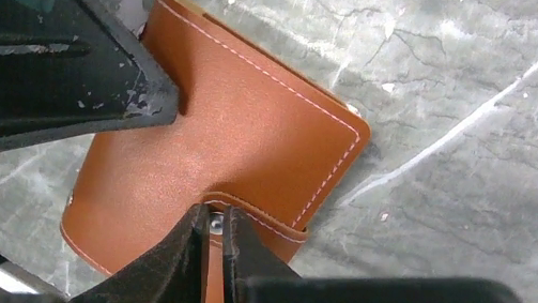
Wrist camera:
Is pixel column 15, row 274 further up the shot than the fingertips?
no
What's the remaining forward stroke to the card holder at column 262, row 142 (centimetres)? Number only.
1.7
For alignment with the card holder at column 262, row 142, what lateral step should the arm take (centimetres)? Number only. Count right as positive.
1.4
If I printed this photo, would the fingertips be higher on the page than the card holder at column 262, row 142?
no
